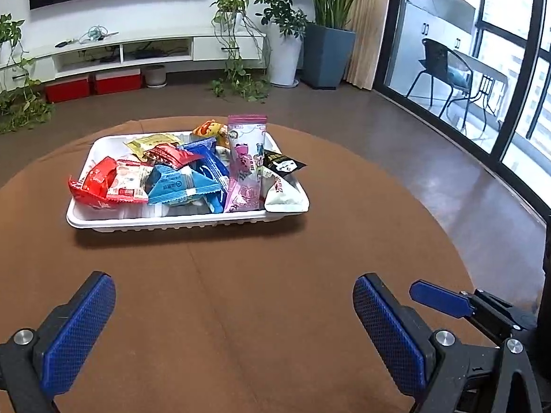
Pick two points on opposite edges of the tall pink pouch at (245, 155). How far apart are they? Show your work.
Physical span ~ 13.3 cm
Opposite edges: (243, 212), (247, 115)
Apparent span = sqrt((247 - 243)**2 + (212 - 115)**2) = 97 px
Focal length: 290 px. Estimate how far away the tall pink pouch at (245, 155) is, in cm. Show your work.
Depth = focal length * physical span / apparent span = 290 * 13.3 / 97 = 39.8 cm
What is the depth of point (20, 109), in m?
1.642
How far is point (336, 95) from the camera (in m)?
2.470
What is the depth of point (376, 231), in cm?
44.0
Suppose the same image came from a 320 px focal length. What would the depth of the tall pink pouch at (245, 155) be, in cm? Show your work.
Depth = focal length * physical span / apparent span = 320 * 13.3 / 97 = 43.9 cm
